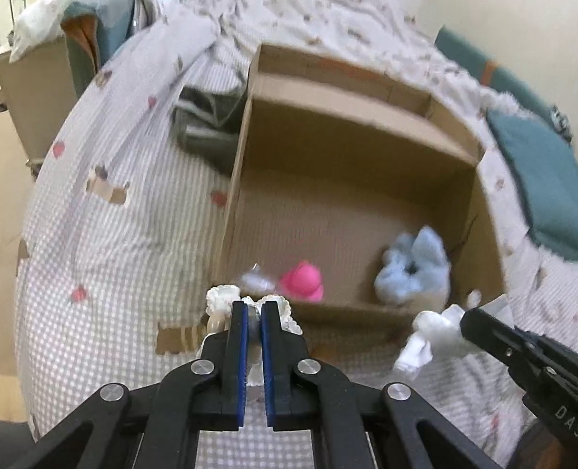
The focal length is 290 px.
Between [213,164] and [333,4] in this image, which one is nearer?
[213,164]

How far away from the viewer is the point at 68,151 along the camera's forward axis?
0.29 m

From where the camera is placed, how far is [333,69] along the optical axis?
39.2cm

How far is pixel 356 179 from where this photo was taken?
0.36m

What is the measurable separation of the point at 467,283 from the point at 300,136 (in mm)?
256

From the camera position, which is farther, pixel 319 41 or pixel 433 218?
pixel 319 41

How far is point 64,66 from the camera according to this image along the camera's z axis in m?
0.45

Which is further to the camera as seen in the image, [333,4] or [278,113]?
[333,4]

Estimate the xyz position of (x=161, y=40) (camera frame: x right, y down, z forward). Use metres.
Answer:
(-0.234, -0.378, 0.437)

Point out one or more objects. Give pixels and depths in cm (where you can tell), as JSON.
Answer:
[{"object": "teal cushion", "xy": [551, 189]}, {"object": "open cardboard box", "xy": [357, 117], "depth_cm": 27.5}, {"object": "pink toy", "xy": [301, 282], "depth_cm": 26.0}, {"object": "checked bedspread", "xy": [113, 241], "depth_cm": 26.7}, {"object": "frilly white cloth", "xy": [225, 296]}]

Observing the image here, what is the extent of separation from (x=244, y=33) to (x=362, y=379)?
0.88 metres

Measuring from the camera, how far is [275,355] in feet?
0.26

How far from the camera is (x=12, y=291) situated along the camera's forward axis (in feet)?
1.98

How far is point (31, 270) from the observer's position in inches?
8.24

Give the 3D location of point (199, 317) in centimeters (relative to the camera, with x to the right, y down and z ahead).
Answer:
(-7.8, 7.4, 24.4)

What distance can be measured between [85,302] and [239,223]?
180mm

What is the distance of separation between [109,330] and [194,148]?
252 millimetres

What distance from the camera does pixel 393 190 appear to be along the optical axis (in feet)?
1.21
